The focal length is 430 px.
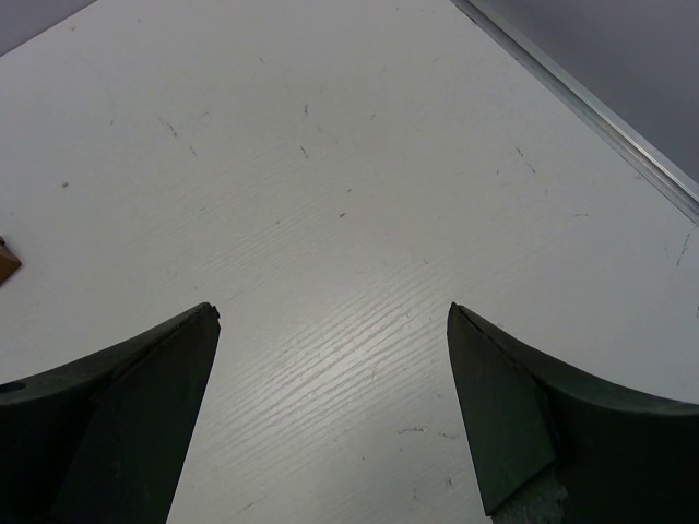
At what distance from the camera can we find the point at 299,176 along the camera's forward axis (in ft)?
1.145

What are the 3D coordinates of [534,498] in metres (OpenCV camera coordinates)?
(0.035, 0.044, 0.081)

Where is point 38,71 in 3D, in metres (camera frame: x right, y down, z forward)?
(-0.334, -0.211, 0.454)

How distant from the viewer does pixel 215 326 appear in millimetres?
149

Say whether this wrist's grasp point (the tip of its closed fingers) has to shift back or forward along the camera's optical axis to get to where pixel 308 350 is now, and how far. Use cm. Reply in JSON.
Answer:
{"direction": "forward", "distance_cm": 14.9}

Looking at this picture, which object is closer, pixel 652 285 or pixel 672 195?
pixel 652 285

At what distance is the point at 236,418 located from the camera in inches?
11.50

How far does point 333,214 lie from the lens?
33.2 cm

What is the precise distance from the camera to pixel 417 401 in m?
0.275

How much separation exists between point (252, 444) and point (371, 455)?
80 mm

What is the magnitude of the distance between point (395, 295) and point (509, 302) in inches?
2.99

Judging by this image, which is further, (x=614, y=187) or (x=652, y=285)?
(x=614, y=187)

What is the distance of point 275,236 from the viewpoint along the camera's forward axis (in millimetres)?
334

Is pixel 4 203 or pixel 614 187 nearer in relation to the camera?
pixel 614 187

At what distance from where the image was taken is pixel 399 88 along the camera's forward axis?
36.1 centimetres

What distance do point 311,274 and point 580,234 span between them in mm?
190

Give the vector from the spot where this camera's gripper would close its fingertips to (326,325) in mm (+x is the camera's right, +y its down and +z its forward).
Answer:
(-10, 24, 153)

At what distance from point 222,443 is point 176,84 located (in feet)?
1.086

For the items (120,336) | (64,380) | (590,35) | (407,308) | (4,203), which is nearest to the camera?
(64,380)

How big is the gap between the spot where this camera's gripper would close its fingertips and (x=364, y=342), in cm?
14.9

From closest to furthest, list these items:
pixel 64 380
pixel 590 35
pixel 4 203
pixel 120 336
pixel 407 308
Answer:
1. pixel 64 380
2. pixel 407 308
3. pixel 120 336
4. pixel 590 35
5. pixel 4 203

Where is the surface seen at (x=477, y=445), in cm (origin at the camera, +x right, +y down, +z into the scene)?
(3.5, 4.8, 11.6)

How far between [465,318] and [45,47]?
56.2 cm

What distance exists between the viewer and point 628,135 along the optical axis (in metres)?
0.321

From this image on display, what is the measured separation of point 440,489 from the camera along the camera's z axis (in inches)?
10.06

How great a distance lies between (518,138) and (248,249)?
225mm

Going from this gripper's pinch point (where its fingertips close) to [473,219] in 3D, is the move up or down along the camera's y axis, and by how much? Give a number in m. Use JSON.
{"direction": "up", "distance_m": 0.052}
